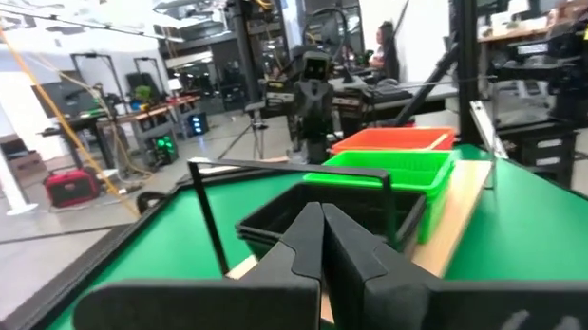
[INFO] distance the spot at pixel (484,268) to the spot at pixel (475,221) (feet): 0.3
[INFO] the spot at pixel (75,300) depth estimate (feet): 1.4
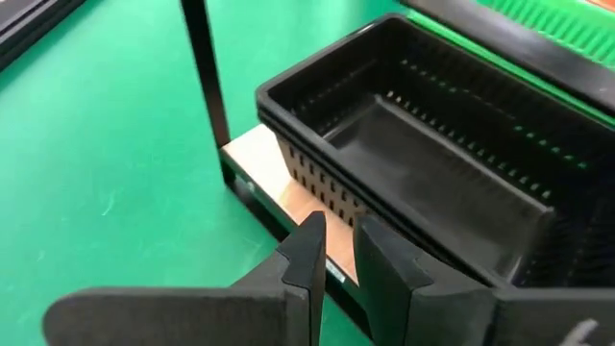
[INFO] distance the spot at pixel (339,42) to the spot at pixel (9,156) (feet): 0.8
[INFO] the spot at pixel (372,229) depth estimate (feet): 0.3
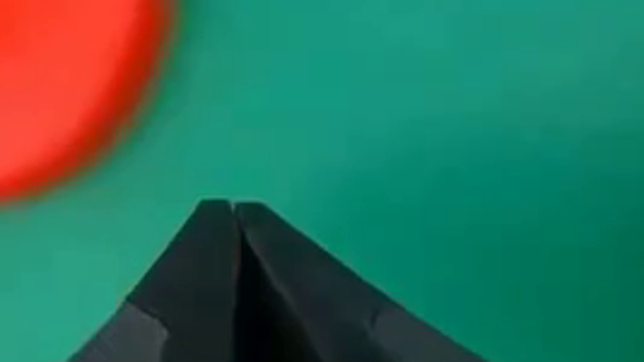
[INFO] distance the spot at pixel (502,329) to the spot at pixel (466,37) (feet): 0.3
[INFO] the spot at pixel (396,331) depth estimate (feet): 0.2
